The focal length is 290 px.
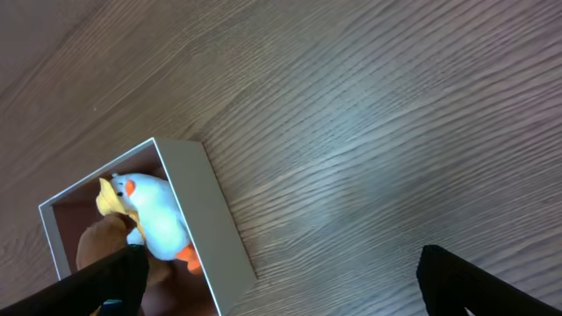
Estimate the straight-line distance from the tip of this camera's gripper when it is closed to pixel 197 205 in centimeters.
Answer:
23.3

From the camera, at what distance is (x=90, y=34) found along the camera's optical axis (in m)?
0.447

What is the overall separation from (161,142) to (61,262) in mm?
201

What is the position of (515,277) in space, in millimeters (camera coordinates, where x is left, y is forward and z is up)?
(-229, 273, -117)

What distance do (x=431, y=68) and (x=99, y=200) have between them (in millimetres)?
404

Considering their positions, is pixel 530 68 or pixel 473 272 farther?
pixel 530 68

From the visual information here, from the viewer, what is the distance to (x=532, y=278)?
0.269m

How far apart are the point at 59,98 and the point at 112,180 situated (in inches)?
9.42

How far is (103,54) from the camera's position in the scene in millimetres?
438

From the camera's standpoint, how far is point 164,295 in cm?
38.8

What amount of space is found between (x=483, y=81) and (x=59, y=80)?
0.601 meters

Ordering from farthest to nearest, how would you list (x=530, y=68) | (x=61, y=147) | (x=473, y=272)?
(x=61, y=147) → (x=530, y=68) → (x=473, y=272)

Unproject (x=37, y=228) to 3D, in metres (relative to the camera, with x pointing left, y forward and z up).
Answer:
(0.409, 0.478, -0.122)

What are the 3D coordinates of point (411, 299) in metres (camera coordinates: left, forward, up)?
(-0.141, 0.300, -0.152)

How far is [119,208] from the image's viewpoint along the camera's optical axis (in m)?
0.334

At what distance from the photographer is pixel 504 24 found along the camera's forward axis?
27.9 cm

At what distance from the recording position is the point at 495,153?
0.279 metres

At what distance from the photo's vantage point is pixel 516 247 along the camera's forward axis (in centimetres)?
27.3

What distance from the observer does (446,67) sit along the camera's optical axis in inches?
11.57

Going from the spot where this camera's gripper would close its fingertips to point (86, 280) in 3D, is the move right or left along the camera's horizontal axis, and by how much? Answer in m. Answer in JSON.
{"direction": "left", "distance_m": 0.046}

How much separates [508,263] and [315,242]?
0.190 metres

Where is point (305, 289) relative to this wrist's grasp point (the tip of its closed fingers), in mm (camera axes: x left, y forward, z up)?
(-32, 241, -122)

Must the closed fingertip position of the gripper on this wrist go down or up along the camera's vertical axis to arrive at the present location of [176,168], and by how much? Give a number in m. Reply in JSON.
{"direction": "up", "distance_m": 0.022}

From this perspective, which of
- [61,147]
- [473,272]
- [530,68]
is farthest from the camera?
[61,147]

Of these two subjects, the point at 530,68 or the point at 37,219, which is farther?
the point at 37,219

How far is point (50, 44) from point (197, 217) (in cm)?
42.7
